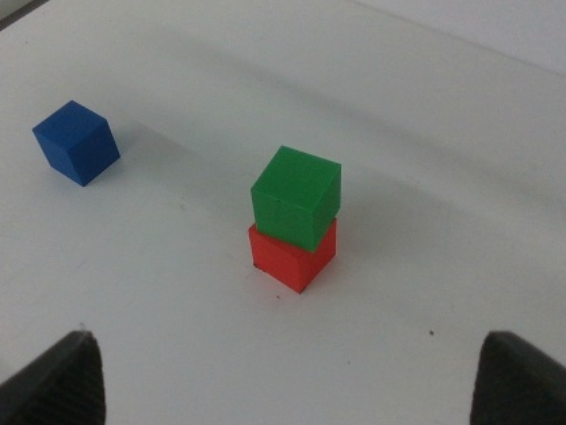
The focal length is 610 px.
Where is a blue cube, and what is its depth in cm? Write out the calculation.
Position in the image: (72, 134)
Edge pixels: (56, 113), (100, 172)
Size in pixels = sqrt((100 - 56)**2 + (172 - 113)**2) = 74 px
Actual size ~ 6.8 cm
Depth = focal length * actual size / size in pixels = 610 * 6.8 / 74 = 56.1 cm
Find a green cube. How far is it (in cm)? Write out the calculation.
Position in the image: (298, 184)
Edge pixels: (280, 238), (311, 156)
Size in pixels = sqrt((311 - 280)**2 + (238 - 156)**2) = 88 px
Actual size ~ 6.5 cm
Depth = focal length * actual size / size in pixels = 610 * 6.5 / 88 = 45.1 cm
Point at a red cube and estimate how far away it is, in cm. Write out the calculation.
Position in the image: (286, 261)
Edge pixels: (253, 260), (333, 255)
Size in pixels = sqrt((333 - 253)**2 + (260 - 255)**2) = 80 px
Actual size ~ 6.6 cm
Depth = focal length * actual size / size in pixels = 610 * 6.6 / 80 = 50.3 cm
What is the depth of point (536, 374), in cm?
9.7
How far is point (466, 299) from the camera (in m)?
0.483
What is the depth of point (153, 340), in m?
0.481
